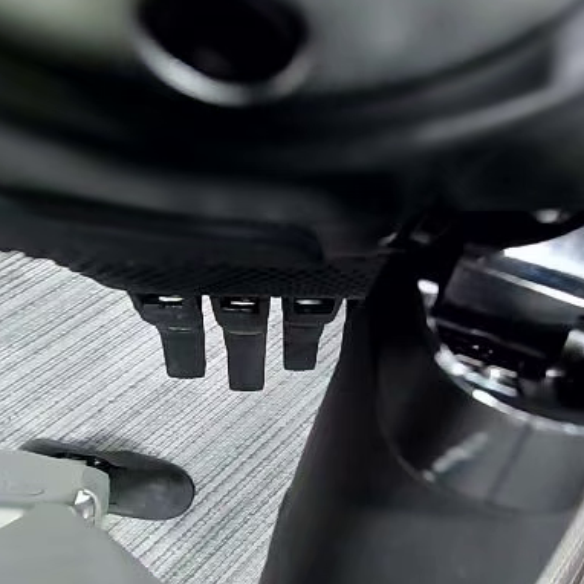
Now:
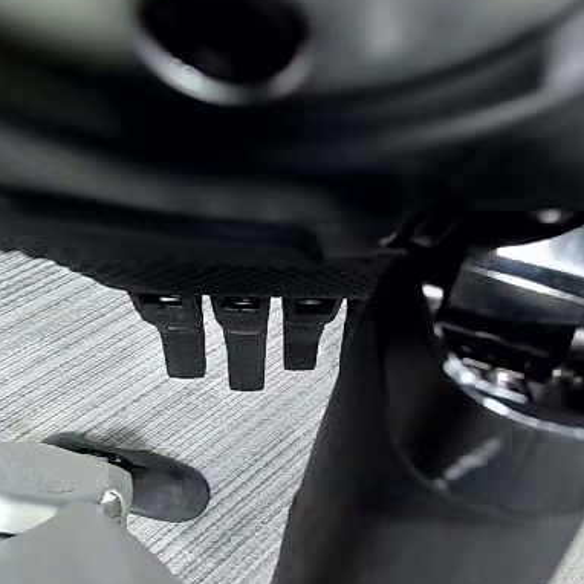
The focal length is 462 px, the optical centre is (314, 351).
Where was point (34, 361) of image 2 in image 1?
[4, 368]
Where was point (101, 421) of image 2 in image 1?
[78, 424]
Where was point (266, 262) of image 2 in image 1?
on the gripper
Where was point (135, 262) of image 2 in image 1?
on the gripper
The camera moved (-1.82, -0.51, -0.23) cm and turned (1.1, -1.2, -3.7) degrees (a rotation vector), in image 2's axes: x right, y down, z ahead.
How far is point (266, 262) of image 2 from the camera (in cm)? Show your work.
In image 1: it moves with the camera, so can't triangulate
Depth by eye ≈ 7.2 cm
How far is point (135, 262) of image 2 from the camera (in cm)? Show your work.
In image 1: it moves with the camera, so can't triangulate
Depth by eye ≈ 7.3 cm
